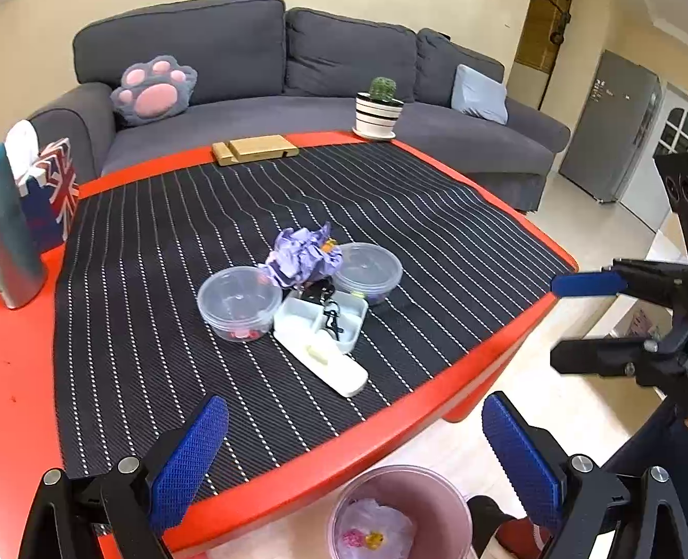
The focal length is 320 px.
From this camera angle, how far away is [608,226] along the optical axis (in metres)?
2.022

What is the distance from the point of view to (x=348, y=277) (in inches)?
9.45

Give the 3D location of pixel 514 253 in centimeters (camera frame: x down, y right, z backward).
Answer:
(-3.7, 21.4, -36.0)

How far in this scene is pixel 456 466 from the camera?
1.913 ft

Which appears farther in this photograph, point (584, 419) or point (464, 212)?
point (584, 419)

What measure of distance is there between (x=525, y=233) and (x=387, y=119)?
340 millimetres

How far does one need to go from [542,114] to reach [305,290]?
6.320 feet

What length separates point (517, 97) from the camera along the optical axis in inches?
110.02

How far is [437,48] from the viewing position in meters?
1.217

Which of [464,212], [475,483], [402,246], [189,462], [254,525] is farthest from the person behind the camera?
[475,483]

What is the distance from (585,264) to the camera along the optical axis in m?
1.372

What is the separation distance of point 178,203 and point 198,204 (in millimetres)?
28

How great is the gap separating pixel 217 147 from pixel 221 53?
73.5 cm

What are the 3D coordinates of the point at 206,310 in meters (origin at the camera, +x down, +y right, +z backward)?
(0.019, -0.092, -0.198)

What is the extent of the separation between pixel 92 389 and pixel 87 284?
11.3 centimetres

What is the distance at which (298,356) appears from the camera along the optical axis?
0.204m

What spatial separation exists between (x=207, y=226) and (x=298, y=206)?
9.9 cm

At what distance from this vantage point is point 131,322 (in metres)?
0.207

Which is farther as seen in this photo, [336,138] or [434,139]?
[434,139]

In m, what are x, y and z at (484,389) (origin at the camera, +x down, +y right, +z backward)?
(0.221, 0.287, -0.575)

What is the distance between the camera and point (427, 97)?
4.502ft

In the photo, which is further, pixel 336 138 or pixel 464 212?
pixel 336 138

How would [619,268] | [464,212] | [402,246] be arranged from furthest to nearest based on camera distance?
[464,212] → [402,246] → [619,268]
